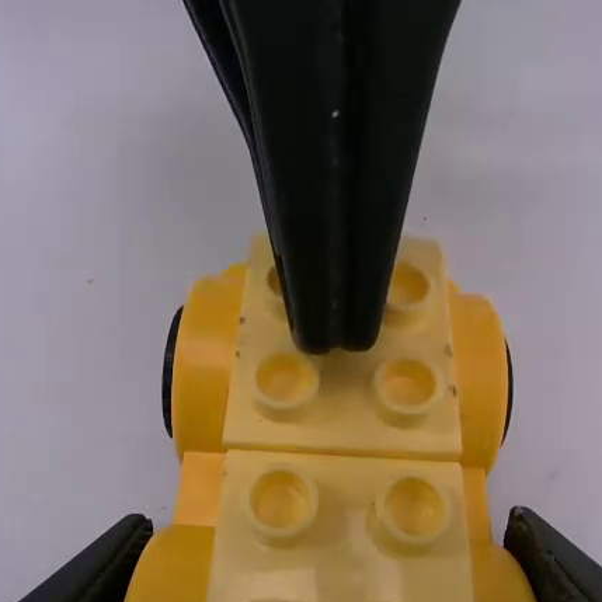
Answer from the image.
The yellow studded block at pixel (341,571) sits 6.3 centimeters from the camera.
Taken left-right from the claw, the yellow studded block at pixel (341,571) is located 0.2 centimeters to the right.
